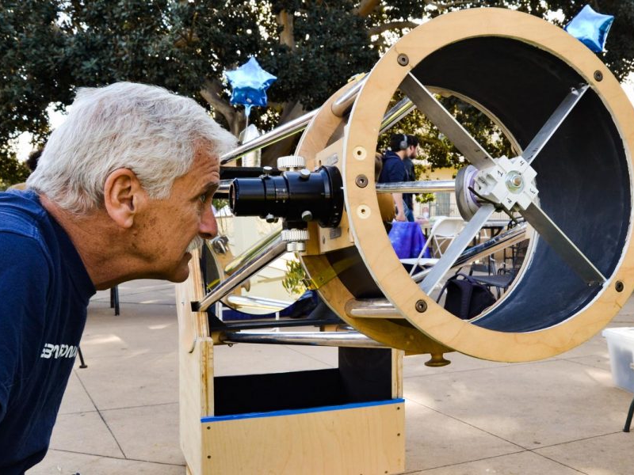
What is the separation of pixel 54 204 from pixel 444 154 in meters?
14.4

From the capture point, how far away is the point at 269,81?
27.4 feet

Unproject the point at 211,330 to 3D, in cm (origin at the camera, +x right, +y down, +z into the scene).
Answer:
(-39, 35, 229)

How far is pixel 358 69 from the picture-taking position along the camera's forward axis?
10.8 m

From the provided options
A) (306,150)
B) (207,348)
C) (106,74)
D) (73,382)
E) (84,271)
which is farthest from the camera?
(106,74)

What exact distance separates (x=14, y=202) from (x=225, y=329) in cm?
138

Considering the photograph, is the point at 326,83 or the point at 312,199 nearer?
the point at 312,199

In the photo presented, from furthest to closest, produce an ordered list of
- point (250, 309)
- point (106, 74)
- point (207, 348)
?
1. point (106, 74)
2. point (250, 309)
3. point (207, 348)

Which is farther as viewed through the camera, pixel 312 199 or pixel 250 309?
pixel 250 309

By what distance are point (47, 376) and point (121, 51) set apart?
954 cm

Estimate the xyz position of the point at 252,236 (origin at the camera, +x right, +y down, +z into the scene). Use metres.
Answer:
(-0.31, -0.01, 3.02)

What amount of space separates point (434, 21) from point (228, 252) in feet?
6.48

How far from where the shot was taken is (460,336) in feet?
3.02

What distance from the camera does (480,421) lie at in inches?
125

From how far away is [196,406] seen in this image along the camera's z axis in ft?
7.44

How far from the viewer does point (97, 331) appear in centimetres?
554

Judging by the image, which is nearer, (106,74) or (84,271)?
(84,271)

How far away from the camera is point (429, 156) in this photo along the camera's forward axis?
1556 centimetres

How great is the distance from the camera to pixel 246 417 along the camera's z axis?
2243 millimetres

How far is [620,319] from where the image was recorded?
5844mm

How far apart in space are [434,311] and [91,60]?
9.99m

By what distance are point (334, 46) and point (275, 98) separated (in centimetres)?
136

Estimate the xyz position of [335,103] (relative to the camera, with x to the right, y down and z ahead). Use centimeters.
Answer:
(4, -27, 126)
